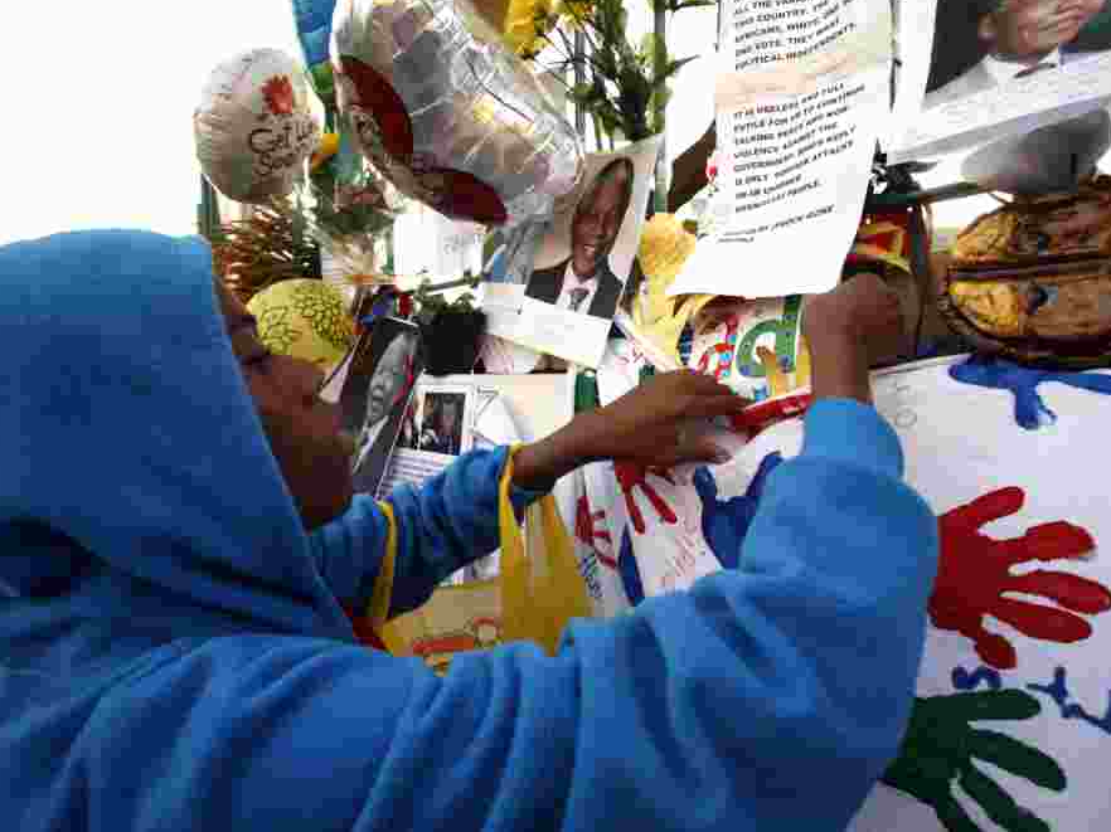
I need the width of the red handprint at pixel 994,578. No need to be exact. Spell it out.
Sixteen centimetres.
